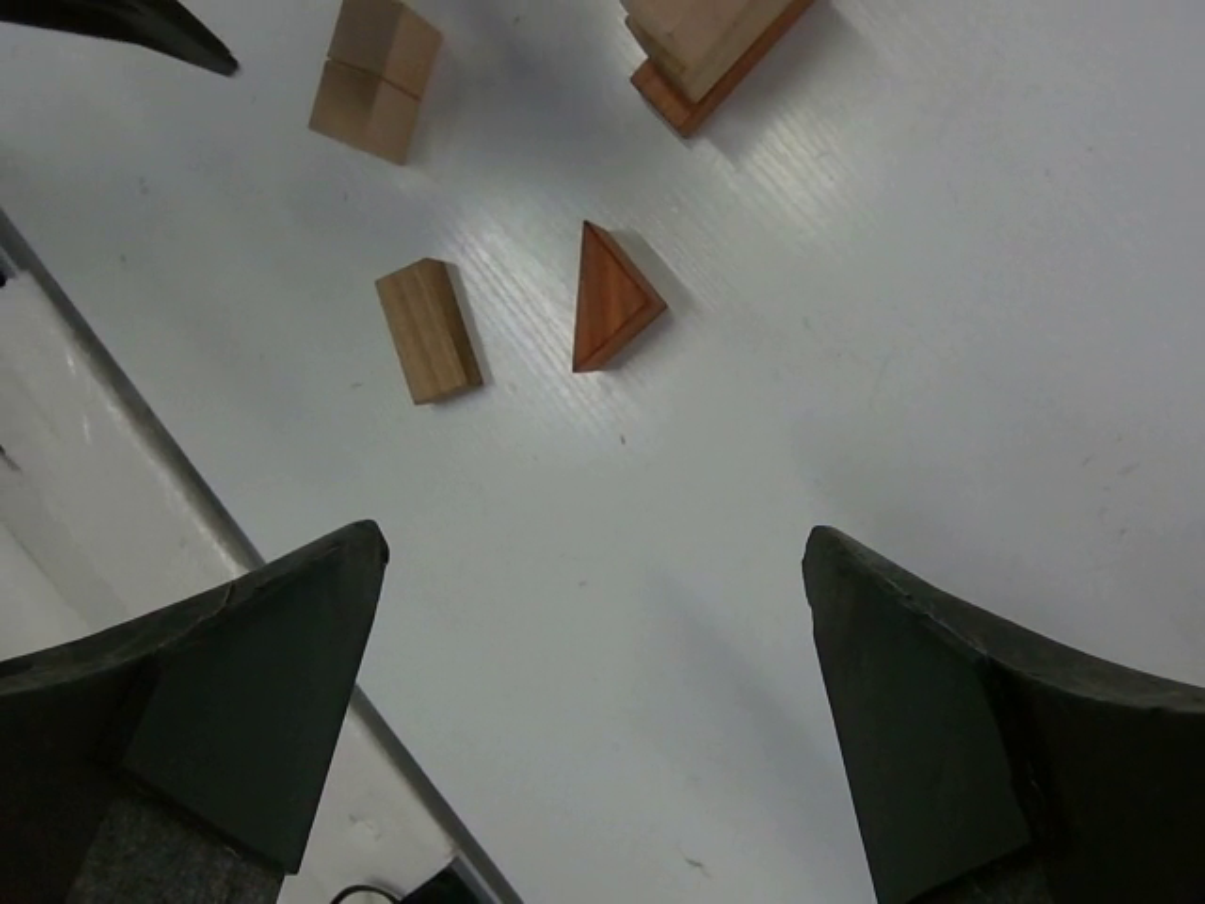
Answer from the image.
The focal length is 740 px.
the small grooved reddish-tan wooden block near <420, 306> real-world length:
59 mm
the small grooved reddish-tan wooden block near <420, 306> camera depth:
328 mm
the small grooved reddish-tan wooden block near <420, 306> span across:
33 mm
